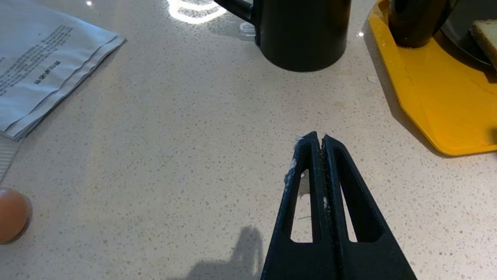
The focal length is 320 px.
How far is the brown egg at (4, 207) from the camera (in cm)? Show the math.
Actual size ≈ 5.9 cm
Edge pixels: (4, 187), (4, 244)
Size in pixels = 244 - 187 = 57 px
Depth = focal length * actual size / size in pixels = 320 * 5.9 / 57 = 33.1 cm
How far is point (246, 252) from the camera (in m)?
0.336
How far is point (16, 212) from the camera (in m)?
0.335
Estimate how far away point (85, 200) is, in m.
0.366
